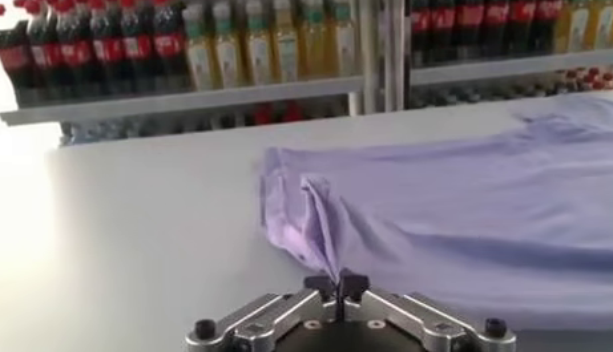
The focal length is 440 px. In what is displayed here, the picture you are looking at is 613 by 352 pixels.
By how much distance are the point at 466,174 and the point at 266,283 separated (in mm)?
233

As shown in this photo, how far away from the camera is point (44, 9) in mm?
1032

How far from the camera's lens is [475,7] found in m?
1.097

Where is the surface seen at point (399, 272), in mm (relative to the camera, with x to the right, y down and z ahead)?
(62, 65, 293)

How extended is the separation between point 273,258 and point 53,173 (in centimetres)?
32.5

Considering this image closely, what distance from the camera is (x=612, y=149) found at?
460 mm

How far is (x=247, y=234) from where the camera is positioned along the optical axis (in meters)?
0.366

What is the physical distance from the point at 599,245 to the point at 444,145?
7.72 inches

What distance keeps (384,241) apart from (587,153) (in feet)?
0.903

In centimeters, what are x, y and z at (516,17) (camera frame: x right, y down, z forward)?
(54.1, -40.6, 111.9)

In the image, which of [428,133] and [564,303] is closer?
[564,303]

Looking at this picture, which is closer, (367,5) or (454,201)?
(454,201)

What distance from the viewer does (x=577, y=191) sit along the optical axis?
0.383 metres

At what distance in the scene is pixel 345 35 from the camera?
42.58 inches

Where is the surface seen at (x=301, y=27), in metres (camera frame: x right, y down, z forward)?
(-0.013, -0.368, 1.086)

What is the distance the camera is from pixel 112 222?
1.310ft

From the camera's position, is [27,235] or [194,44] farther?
[194,44]

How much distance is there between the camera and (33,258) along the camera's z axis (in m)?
0.356

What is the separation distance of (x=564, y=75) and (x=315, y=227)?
4.549 feet

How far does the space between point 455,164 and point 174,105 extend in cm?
81.6

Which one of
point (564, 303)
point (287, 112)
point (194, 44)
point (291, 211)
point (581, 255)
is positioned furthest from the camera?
point (287, 112)

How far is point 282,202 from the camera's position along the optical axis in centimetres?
38.4

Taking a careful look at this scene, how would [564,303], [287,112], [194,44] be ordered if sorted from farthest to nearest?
[287,112], [194,44], [564,303]
